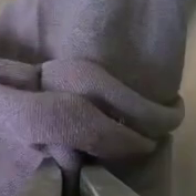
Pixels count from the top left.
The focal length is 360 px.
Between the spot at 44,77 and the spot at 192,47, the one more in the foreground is the spot at 44,77.
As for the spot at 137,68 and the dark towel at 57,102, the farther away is the spot at 137,68.
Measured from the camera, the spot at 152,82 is 6 in away.
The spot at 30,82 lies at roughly 5 in from the camera.
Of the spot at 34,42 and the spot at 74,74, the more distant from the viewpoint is the spot at 34,42.
